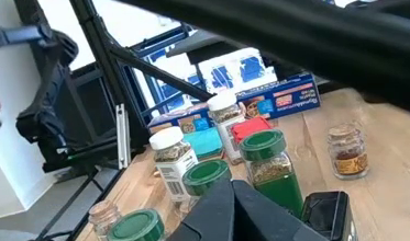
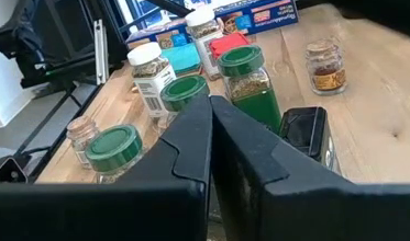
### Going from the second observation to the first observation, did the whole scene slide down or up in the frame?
down

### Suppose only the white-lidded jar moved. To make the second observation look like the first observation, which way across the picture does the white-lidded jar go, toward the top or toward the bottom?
toward the bottom

